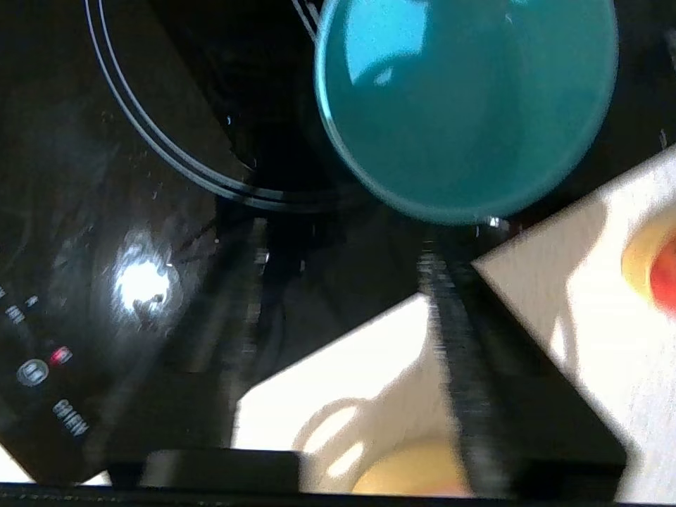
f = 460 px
The camera sees the yellow bowl at (x=410, y=474) at a depth of 26.6 centimeters.
The vector from the yellow bowl at (x=410, y=474) to the black cooktop at (x=23, y=176) has a length of 26.0 centimeters.
A straight line from the light blue bowl at (x=466, y=105) to the point at (x=374, y=441) would be 19.6 centimeters long.
Weighing the black cooktop at (x=23, y=176) against the point at (x=505, y=247) for camera distance, the nearer is the black cooktop at (x=23, y=176).
Between the light blue bowl at (x=466, y=105) and the point at (x=577, y=231), the lens is nearest to the light blue bowl at (x=466, y=105).
Looking through the camera, the point at (x=7, y=155) is about 20.2 centimeters away.
The distance between the lens and the point at (x=374, y=441) is 27.7 centimeters.
